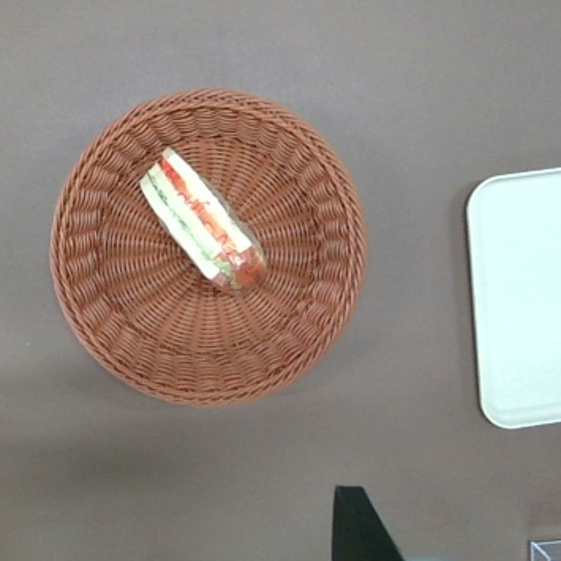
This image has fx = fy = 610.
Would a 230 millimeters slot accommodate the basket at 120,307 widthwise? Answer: no
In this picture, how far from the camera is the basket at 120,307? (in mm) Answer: The camera is 618 millimeters from the basket at 120,307.
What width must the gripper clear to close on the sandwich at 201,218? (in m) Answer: Approximately 0.051 meters.
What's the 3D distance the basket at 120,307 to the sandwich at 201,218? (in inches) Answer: I get 5.8 inches.
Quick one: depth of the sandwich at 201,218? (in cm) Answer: About 52.1 centimeters from the camera.
